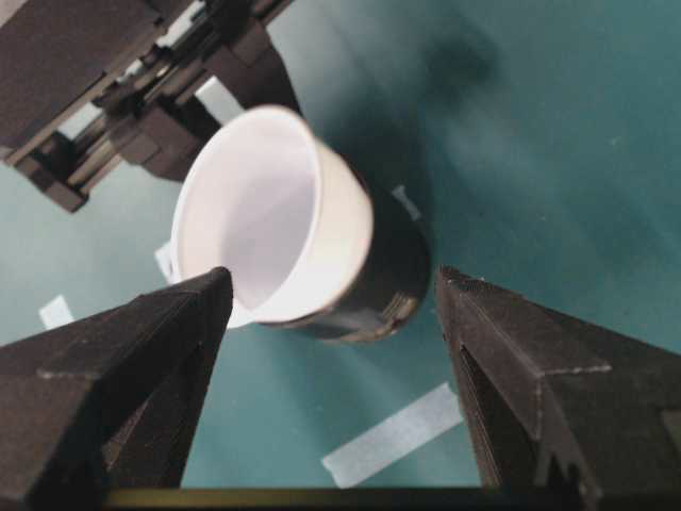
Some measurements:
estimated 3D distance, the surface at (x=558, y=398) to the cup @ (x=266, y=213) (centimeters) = 16.9
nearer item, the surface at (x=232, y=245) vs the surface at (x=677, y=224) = surface at (x=232, y=245)
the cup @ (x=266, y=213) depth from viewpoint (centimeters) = 24.0
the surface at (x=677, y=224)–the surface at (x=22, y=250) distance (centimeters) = 34.0
